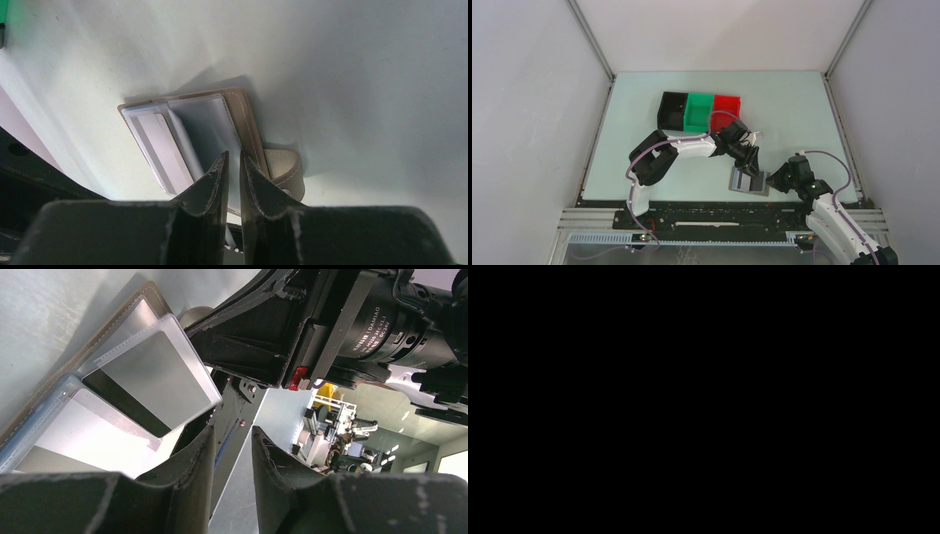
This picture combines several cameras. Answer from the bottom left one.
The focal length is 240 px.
fingertips to the grey dark-striped card at (160, 379) under 0.1 metres? (Y/N)
Answer:
Y
